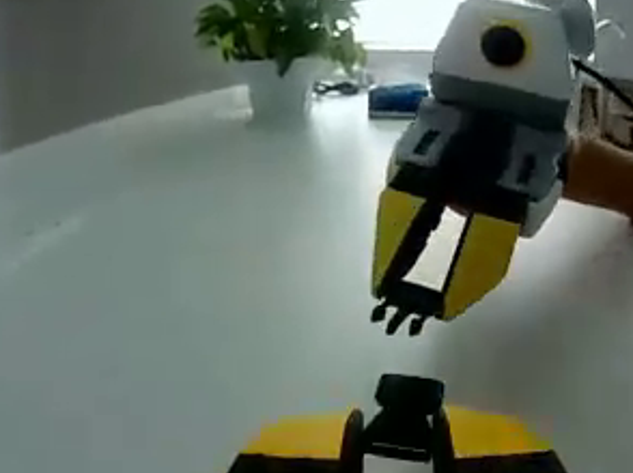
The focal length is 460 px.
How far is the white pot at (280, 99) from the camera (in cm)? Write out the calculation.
Actual span ≈ 13.4 cm
Edge pixels: (249, 93), (312, 90)
Span in the image = sqrt((312 - 249)^2 + (93 - 90)^2) = 63 px
Distance = focal length * actual span / span in the image = 460 * 13.4 / 63 = 97.8 cm
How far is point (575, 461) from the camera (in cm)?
15.3
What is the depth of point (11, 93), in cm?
263.3
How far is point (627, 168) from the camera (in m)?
0.34
